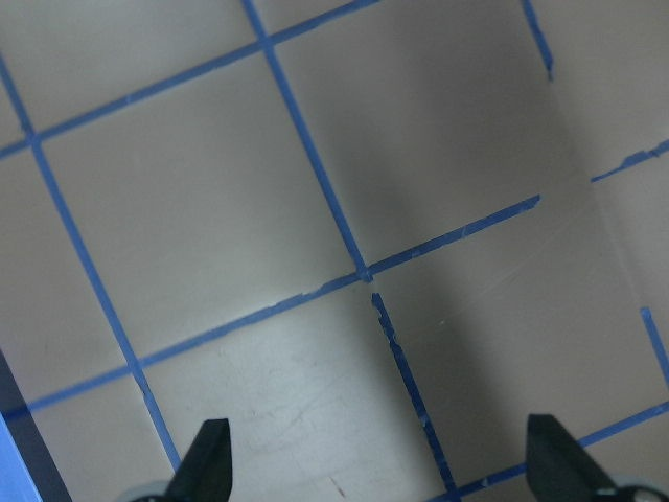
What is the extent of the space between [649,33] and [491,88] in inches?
6.44

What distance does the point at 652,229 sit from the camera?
0.473m

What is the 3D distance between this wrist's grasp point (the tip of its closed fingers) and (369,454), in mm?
346

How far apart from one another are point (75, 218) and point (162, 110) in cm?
13.2

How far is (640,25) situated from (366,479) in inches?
20.30

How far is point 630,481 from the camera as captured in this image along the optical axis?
481 mm

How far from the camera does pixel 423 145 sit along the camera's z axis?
0.465 meters

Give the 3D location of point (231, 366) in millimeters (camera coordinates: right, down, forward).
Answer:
(-103, 110, 470)

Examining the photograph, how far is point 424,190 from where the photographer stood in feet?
1.531

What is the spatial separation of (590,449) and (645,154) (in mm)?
295

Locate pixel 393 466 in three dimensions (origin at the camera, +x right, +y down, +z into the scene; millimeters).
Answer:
(55, 210, 477)

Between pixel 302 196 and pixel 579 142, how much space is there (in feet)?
0.894

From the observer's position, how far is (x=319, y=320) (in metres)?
0.470

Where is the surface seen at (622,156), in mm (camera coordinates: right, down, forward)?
(277, -94, 470)

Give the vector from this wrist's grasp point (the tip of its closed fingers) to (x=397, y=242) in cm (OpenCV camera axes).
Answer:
(4.6, -6.8, 30.8)

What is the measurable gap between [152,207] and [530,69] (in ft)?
1.264

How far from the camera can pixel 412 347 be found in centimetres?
47.2

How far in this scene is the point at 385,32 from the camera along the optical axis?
0.461 metres

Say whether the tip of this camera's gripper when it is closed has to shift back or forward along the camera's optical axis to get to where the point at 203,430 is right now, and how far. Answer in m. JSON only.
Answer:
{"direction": "back", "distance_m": 0.021}

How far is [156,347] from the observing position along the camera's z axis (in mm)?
468

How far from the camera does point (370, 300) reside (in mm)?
470

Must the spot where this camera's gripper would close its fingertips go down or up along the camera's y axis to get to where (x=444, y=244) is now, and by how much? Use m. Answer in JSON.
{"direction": "up", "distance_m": 0.066}
